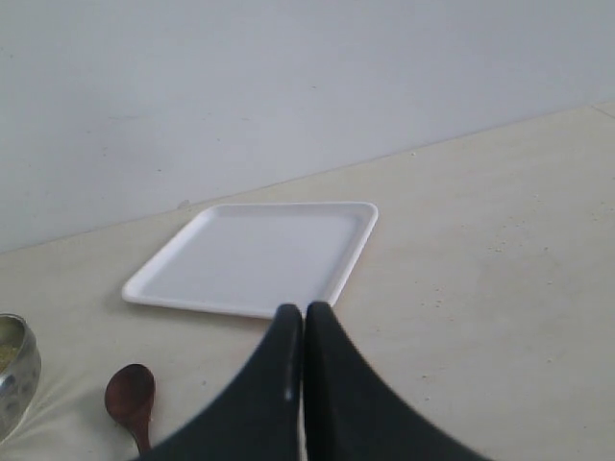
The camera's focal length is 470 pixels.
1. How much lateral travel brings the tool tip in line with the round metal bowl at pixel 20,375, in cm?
left 23.2 centimetres
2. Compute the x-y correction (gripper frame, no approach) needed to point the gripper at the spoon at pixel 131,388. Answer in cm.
left 14.0 centimetres / down 20.2 centimetres
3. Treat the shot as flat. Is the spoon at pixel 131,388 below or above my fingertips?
below
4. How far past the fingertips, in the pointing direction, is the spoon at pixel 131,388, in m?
approx. 0.217 metres
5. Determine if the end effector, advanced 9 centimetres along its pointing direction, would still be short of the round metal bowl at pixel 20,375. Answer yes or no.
yes
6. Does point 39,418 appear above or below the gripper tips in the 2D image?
below
